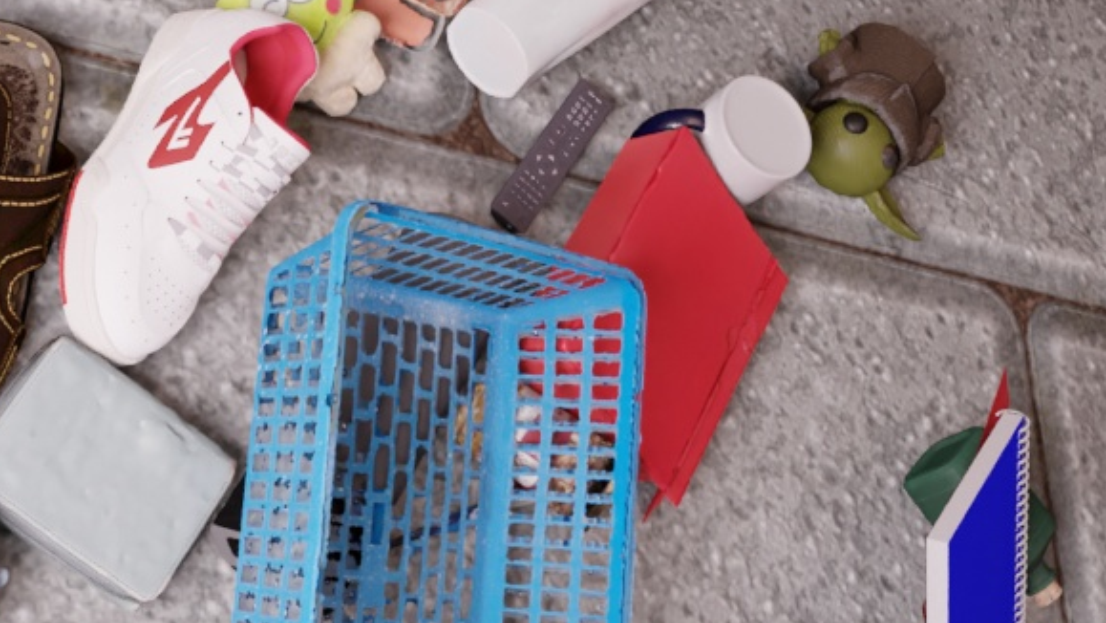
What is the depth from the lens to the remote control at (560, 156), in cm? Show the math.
Opposite edges: (601, 88), (501, 228)
True size parallel to the image plane ≈ 11.9 cm
Apparent size = √((601 − 501)² + (228 − 88)²) = 172 px
Focal length ≈ 1750 px
Depth = focal length × true size / apparent size = 1750 × 11.9 / 172 = 121.1 cm
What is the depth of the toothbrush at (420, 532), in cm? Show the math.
Opposite edges: (360, 503), (476, 519)
True size parallel to the image plane ≈ 7.1 cm
Apparent size = √((476 − 360)² + (519 − 503)²) = 117 px
Depth = focal length × true size / apparent size = 1750 × 7.1 / 117 = 106.2 cm
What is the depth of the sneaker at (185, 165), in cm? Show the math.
Opposite edges: (275, 16), (90, 348)
True size parallel to the image plane ≈ 21.8 cm
Apparent size = √((275 − 90)² + (348 − 16)²) = 380 px
Depth = focal length × true size / apparent size = 1750 × 21.8 / 380 = 100.4 cm
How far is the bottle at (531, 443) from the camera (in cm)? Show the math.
Opposite edges: (450, 433), (615, 433)
True size parallel to the image plane ≈ 10.1 cm
Apparent size = 615 − 450 = 165 px
Depth = focal length × true size / apparent size = 1750 × 10.1 / 165 = 107.1 cm
